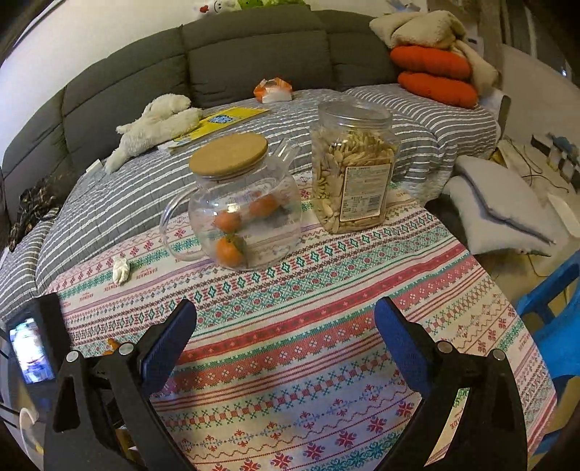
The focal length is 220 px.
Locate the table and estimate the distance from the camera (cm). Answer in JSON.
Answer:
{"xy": [326, 326], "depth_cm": 20.2}

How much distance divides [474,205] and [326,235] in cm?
46.6

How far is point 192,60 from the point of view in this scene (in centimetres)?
56.5

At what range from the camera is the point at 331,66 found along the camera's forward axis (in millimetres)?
694

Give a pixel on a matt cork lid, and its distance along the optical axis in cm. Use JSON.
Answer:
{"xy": [228, 154], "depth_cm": 20.2}

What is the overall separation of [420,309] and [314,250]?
0.142m

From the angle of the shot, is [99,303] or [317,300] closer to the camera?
[317,300]

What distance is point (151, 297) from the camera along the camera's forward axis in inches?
9.72

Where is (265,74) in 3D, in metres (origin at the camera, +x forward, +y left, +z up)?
(0.651, 0.075, 0.605)

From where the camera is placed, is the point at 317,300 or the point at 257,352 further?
the point at 317,300

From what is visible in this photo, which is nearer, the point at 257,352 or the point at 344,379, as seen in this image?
the point at 344,379

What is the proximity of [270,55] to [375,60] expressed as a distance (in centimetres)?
47.5

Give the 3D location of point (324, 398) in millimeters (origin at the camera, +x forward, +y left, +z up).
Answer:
(155, -34, -137)

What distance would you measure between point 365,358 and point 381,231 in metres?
0.167

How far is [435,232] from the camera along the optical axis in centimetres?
27.1

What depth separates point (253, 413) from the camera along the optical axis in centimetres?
15.1

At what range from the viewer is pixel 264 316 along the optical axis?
8.55 inches

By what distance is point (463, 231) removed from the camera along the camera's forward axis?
1.445 ft

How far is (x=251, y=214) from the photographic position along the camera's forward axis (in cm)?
22.3
